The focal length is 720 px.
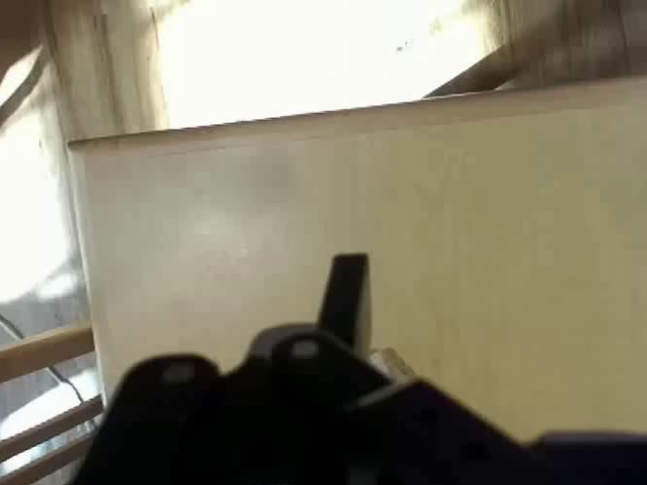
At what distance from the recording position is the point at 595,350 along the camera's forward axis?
613 mm

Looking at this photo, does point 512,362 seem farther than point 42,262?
No

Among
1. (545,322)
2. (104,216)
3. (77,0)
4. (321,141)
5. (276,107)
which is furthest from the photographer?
(77,0)

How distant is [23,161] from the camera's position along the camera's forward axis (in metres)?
1.800

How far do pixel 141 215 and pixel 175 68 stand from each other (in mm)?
952

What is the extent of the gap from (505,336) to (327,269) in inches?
7.03

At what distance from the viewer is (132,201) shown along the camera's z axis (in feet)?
2.448

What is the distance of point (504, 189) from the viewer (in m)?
0.620

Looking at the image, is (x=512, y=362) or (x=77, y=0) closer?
(x=512, y=362)

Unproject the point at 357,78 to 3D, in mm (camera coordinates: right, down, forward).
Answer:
(71, -337, 1464)

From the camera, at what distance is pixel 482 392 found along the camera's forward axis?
2.144 feet

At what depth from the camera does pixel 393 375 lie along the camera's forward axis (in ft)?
2.209

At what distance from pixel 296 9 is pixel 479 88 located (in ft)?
1.382

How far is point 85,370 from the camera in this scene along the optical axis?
1835 mm

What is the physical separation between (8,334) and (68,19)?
766 mm

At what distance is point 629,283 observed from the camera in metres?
0.595

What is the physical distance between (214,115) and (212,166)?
916 mm

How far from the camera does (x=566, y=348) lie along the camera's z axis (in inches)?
24.49

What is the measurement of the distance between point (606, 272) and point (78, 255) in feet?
4.672

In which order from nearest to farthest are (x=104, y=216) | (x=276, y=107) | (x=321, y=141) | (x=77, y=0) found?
(x=321, y=141), (x=104, y=216), (x=276, y=107), (x=77, y=0)

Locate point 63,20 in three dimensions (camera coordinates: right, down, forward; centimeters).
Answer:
(-57.6, -50.4, 170.4)

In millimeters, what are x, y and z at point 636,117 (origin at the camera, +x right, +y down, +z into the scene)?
(265, -106, 572)
